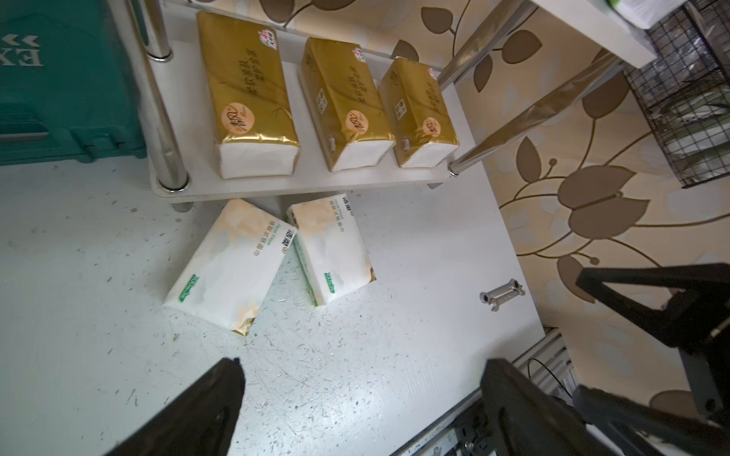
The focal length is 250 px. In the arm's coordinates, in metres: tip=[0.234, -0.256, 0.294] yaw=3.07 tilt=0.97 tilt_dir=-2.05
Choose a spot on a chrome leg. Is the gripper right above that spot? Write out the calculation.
Chrome leg: pixel (162, 118)
Spot straight below the gripper: (254, 349)
Gap right in the image ~ -0.108 m
Gap up in the image ~ 0.148 m
Image right, in the arm's axes = (cos(yaw), sin(yaw)) = (cos(3.07), sin(3.07)) = (-0.997, 0.072)
Image up, in the arm's axes = (-sin(yaw), cos(yaw)) = (-0.072, -0.997)
Move = gap right * image right + gap up * image up = -0.108 * (-0.997, 0.072) + 0.148 * (-0.072, -0.997) = (0.097, -0.155) m
Target = tip + move = (0.234, -0.256) + (0.097, -0.155) = (0.331, -0.411) m
Distance to move = sqrt(0.097**2 + (-0.155)**2) = 0.183 m
Lined up (within 0.02 m)? 0.183 >= 0.02, so no
